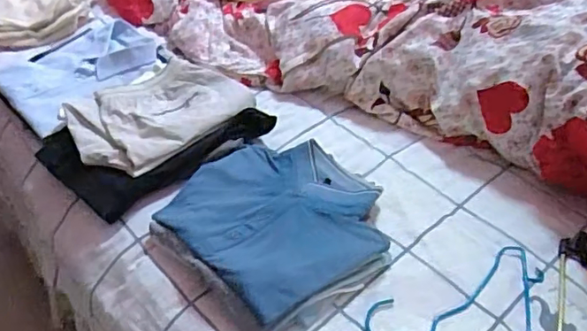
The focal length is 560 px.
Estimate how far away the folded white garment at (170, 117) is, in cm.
100.2
